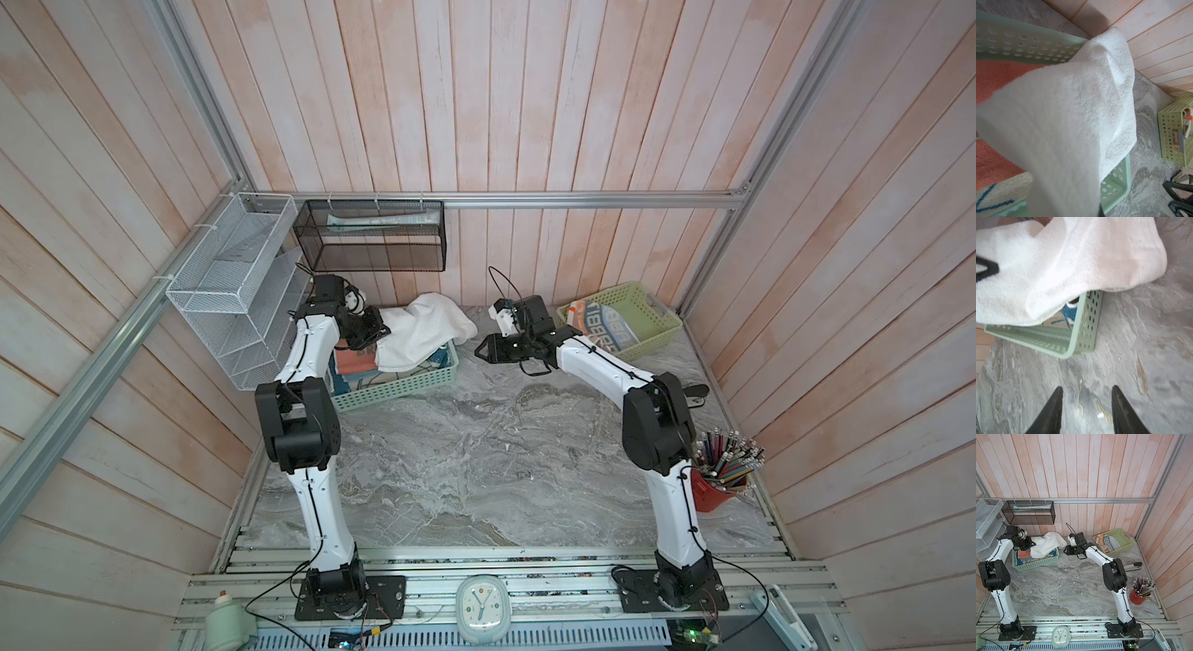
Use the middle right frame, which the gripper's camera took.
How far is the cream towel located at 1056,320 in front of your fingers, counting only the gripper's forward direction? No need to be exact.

19 cm.

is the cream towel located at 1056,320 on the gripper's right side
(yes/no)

No.

